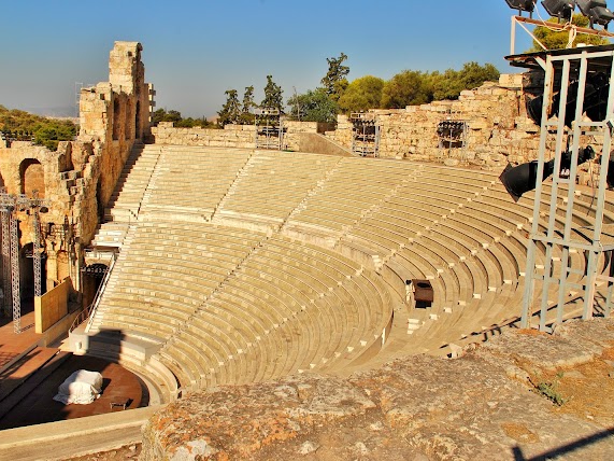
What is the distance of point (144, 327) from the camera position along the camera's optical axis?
17765 millimetres

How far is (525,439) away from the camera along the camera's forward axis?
14.0 feet

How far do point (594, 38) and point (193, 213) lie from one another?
20553 millimetres

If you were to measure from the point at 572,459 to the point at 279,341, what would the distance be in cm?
1080

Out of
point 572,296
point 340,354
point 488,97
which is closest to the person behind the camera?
point 572,296

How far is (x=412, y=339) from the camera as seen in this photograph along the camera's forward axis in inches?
405

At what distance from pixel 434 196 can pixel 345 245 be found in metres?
2.97

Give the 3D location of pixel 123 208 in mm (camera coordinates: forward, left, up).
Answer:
(22388, 6863, 824)

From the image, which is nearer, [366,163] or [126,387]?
[126,387]

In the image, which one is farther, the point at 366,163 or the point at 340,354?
the point at 366,163

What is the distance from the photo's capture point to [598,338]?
20.4ft

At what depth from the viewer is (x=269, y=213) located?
2060cm

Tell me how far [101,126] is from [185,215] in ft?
16.1

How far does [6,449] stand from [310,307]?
33.7 feet

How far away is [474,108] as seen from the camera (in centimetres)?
2431

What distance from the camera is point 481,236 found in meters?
14.6

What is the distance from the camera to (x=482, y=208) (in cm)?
1591

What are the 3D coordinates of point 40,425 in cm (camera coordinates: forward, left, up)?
(562, 251, -183)

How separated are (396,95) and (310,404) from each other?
3559 centimetres

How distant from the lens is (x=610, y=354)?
5873 mm

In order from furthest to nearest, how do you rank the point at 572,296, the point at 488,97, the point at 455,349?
1. the point at 488,97
2. the point at 572,296
3. the point at 455,349

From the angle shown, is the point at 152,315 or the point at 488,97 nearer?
the point at 152,315

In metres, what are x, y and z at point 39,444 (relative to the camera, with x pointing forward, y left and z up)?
(5.47, 2.45, -1.95)
